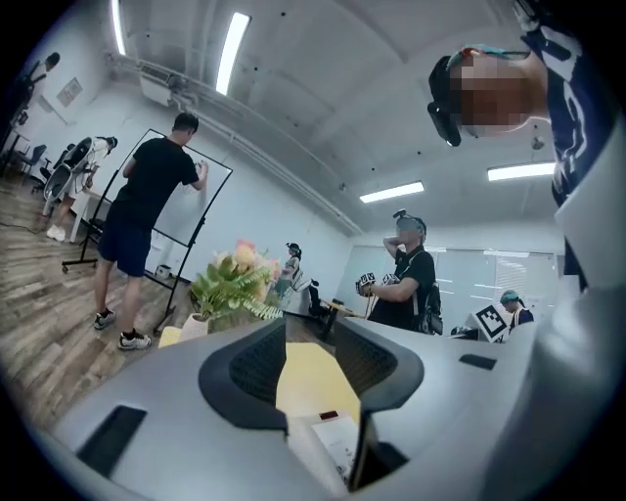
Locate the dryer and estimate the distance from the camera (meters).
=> can't see any dryer
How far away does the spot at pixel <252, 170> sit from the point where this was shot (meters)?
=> 2.93
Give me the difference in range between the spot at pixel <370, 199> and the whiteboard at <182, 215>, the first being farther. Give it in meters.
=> 1.69
